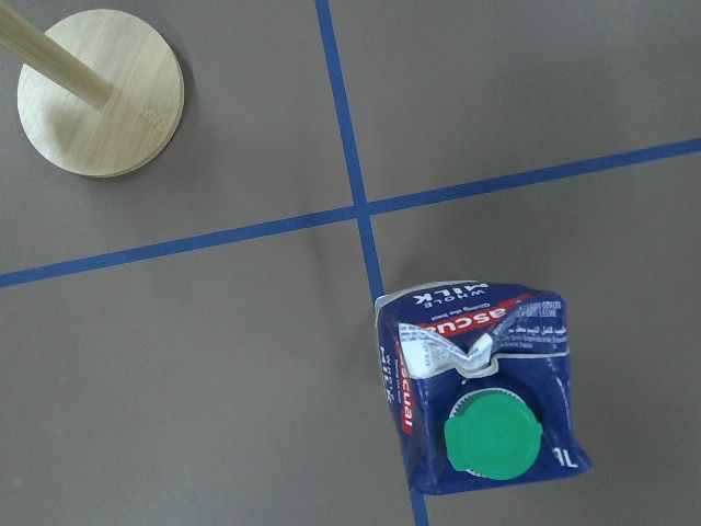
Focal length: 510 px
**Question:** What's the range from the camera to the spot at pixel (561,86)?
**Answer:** approximately 382 millimetres

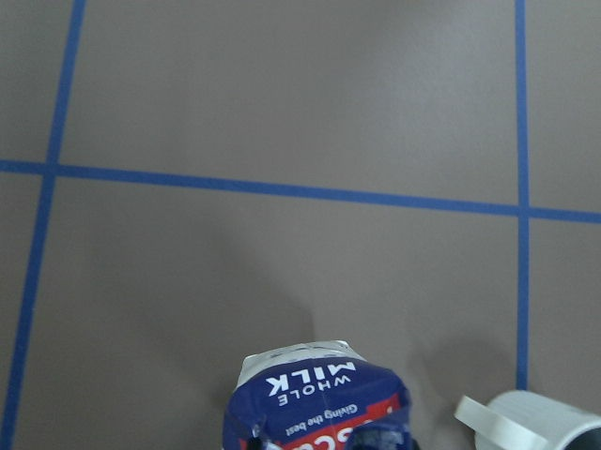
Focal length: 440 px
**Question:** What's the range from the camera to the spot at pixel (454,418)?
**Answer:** approximately 359 millimetres

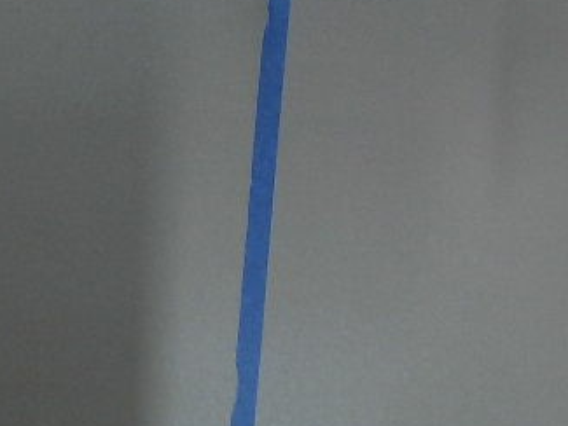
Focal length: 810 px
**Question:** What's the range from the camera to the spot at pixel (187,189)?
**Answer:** approximately 334 millimetres

